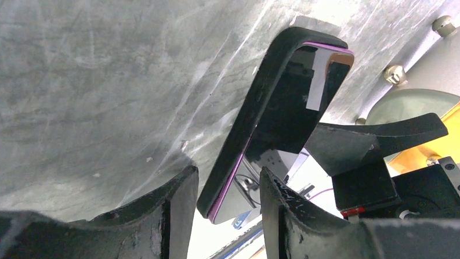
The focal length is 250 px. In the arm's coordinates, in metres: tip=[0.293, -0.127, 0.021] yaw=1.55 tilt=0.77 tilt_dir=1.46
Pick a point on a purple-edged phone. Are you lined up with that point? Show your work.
Purple-edged phone: at (319, 64)
Where the gripper would land, going straight down: (211, 154)
Offset right in the image ≈ 0.066 m
Offset up in the image ≈ 0.044 m
Image right, in the arm's axes = (cos(yaw), sin(yaw)) = (cos(1.55), sin(1.55)) = (0.021, 1.000)
Image up, in the arm's axes = (-sin(yaw), cos(yaw)) = (-1.000, 0.021)
Move = offset right × image right + offset up × image up = 0.066 × (0.021, 1.000) + 0.044 × (-1.000, 0.021) = (-0.043, 0.067) m
Target = tip + move = (0.293, -0.127) + (-0.043, 0.067) = (0.250, -0.060) m
Distance to move = √((-0.043)² + 0.067²) = 0.080 m
Lined up (within 0.02 m)? 0.080 ≥ 0.02, so no
